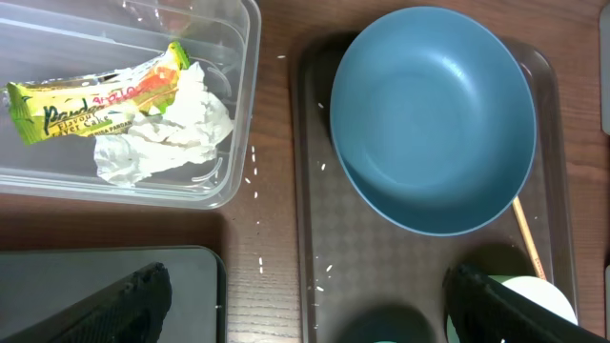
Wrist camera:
Suppose the snack wrapper at [88, 106] moved straight down the image without any sideways drift. Would it end up in the left half of the frame?
yes
Was the camera aimed too far right to have the snack wrapper at [88, 106] centred?
yes
